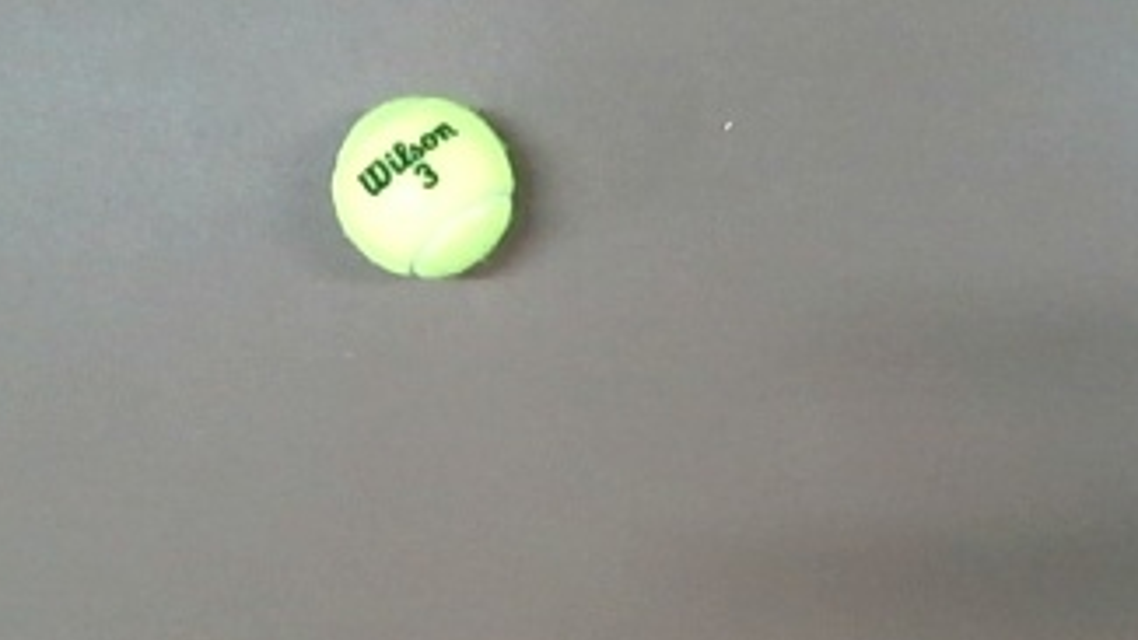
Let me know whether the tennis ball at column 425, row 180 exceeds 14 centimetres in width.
no
